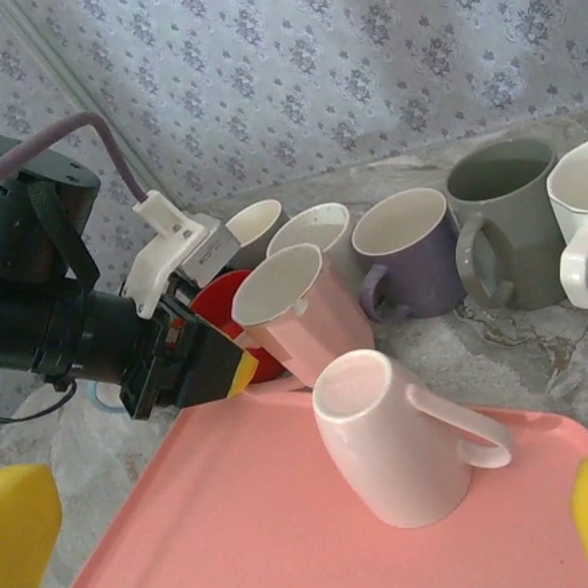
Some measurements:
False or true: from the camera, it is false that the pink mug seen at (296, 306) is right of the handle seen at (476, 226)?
true
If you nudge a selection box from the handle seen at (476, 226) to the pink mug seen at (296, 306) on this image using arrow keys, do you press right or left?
left
